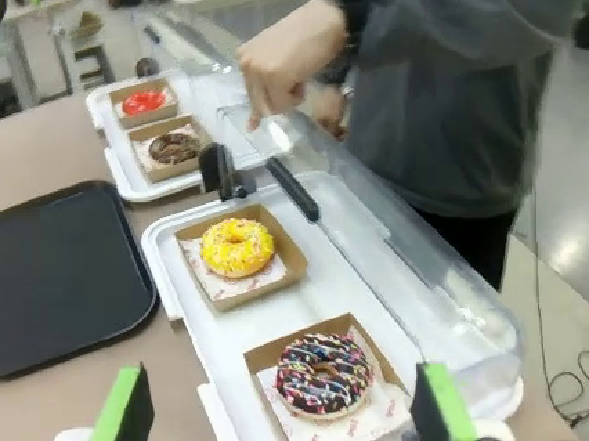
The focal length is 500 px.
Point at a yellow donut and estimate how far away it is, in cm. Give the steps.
Position in the image: (238, 246)
Edge pixels: (206, 263), (268, 232)
Apparent size = √((268 - 206)² + (263 - 232)²) = 69 px
Real size ≈ 8.7 cm
Depth = focal length · real size / apparent size = 500 · 8.7 / 69 = 63.0 cm
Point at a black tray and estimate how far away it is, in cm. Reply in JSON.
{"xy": [60, 285], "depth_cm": 63.4}
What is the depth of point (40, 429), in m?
0.47
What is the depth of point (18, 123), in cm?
102.1
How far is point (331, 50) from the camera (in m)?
0.46
